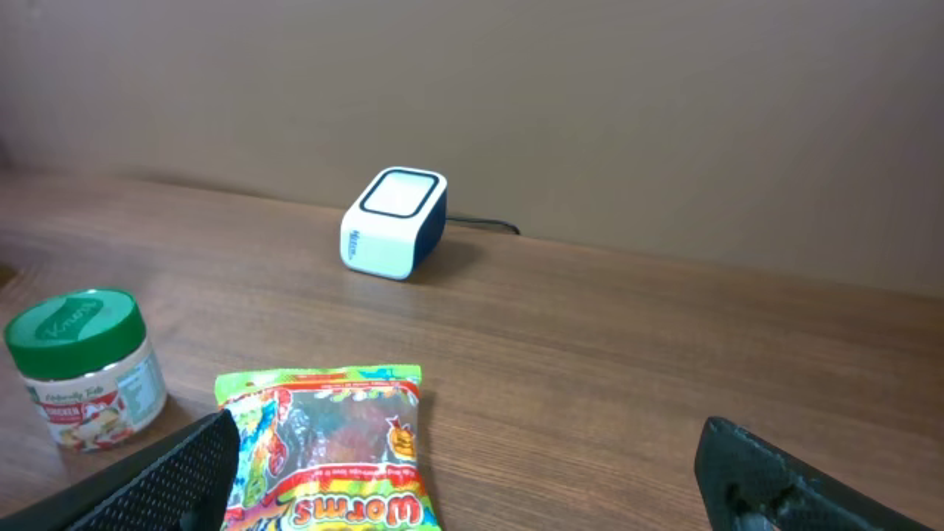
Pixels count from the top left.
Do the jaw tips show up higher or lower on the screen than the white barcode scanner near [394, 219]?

Lower

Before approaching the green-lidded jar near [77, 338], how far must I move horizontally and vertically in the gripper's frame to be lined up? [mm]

Left by 224 millimeters and down by 80 millimeters

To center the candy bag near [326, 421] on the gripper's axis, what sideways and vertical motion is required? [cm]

Left by 8.5 centimeters and down by 13.3 centimeters

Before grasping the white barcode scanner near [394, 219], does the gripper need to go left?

Yes

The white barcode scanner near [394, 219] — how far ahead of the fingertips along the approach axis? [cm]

40.5 centimeters

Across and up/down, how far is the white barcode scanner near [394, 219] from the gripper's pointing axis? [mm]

Left by 80 millimeters and down by 95 millimeters

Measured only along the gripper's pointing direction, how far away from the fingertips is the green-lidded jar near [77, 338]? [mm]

155 millimeters

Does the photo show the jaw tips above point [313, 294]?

No

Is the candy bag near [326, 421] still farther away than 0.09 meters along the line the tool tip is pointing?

Yes

